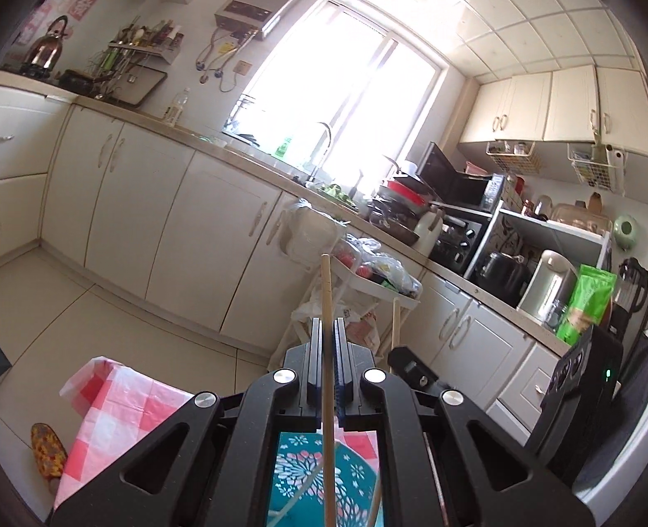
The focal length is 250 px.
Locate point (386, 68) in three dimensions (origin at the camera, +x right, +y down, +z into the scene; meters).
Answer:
(0.451, -1.405, 1.405)

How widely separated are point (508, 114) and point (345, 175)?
1.182m

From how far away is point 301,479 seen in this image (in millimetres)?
164

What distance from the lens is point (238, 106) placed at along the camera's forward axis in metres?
1.249

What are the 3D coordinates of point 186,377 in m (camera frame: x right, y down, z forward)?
(-0.519, 0.433, 0.791)

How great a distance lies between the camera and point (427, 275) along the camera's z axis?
112.9cm

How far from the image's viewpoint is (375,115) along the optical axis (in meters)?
1.496

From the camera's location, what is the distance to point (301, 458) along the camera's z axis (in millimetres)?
181

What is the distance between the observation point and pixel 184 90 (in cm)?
102.9

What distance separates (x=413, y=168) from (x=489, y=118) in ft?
2.401

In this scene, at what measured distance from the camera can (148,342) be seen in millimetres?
818

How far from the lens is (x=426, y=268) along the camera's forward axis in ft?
3.783

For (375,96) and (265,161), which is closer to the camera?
(265,161)

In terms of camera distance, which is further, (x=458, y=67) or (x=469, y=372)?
(x=458, y=67)

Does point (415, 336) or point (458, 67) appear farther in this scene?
point (458, 67)

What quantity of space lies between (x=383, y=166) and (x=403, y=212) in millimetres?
421

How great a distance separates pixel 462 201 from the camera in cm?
138.8

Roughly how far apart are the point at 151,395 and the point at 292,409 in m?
0.333

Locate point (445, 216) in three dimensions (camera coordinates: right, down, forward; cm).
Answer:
(69.5, -26.7, 131.9)

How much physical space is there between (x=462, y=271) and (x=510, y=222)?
1.302 feet

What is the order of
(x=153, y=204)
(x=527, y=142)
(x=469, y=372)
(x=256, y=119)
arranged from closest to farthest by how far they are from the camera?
(x=469, y=372)
(x=153, y=204)
(x=527, y=142)
(x=256, y=119)

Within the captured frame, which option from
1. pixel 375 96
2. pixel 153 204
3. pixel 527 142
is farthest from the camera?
pixel 375 96

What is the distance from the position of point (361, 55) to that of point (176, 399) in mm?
2031
